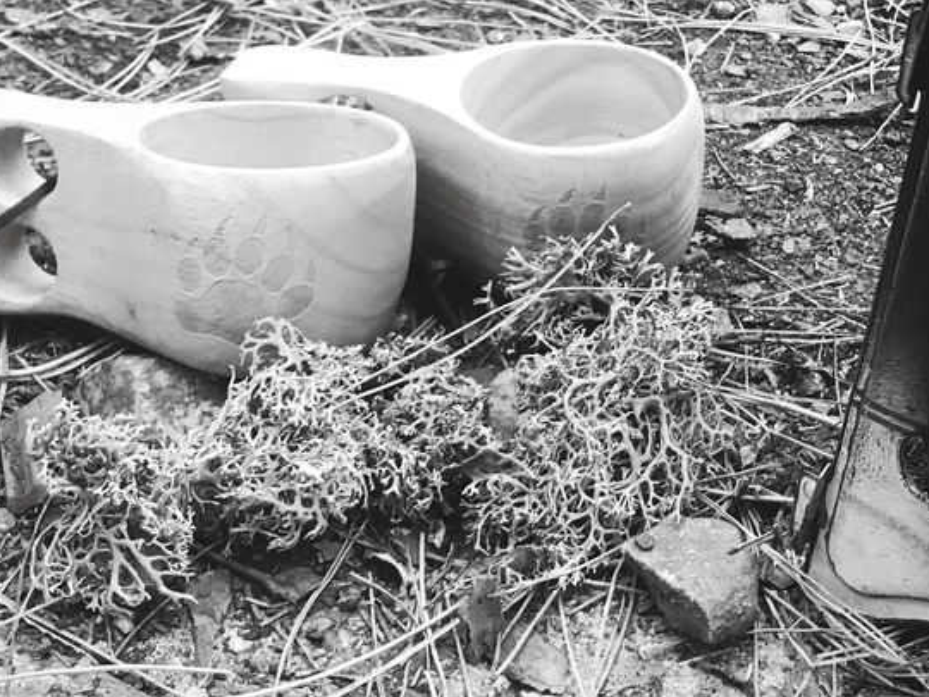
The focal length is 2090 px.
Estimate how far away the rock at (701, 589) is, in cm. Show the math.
Endpoints: (665, 519), (743, 636)
Actual span ≈ 3.3 cm
Apparent span = √((743 - 665)² + (636 - 519)²) = 141 px
Depth = focal length × actual span / apparent span = 2090 × 3.3 / 141 = 48.9 cm
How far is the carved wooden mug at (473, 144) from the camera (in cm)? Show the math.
Endpoints: (219, 96), (695, 83)
Actual span ≈ 12.9 cm
Apparent span = √((695 - 219)² + (96 - 83)²) = 476 px
Depth = focal length × actual span / apparent span = 2090 × 12.9 / 476 = 56.6 cm
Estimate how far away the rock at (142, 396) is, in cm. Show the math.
Endpoints: (79, 378), (221, 407)
Actual span ≈ 3.7 cm
Apparent span = √((221 - 79)² + (407 - 378)²) = 145 px
Depth = focal length × actual span / apparent span = 2090 × 3.7 / 145 = 53.3 cm
